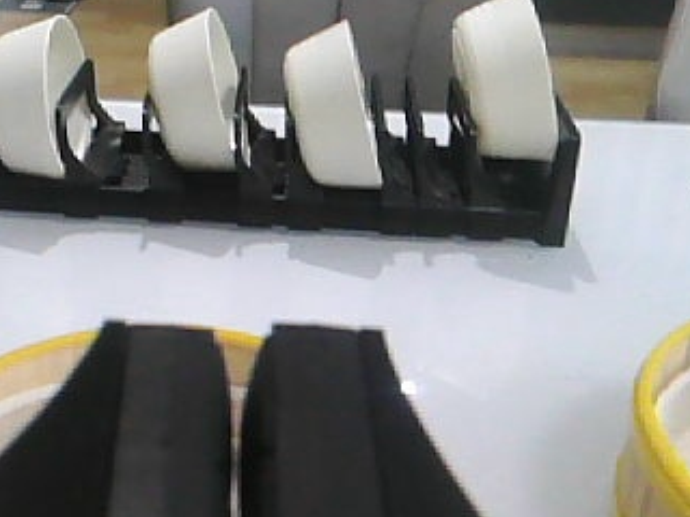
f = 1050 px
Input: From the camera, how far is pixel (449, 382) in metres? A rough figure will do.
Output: 0.58 m
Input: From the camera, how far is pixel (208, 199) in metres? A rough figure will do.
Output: 0.70 m
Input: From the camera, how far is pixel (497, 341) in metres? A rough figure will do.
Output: 0.62 m
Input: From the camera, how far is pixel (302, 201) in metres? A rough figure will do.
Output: 0.70 m
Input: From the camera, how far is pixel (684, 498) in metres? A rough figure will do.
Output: 0.42 m
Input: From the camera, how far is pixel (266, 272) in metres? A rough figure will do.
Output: 0.67 m
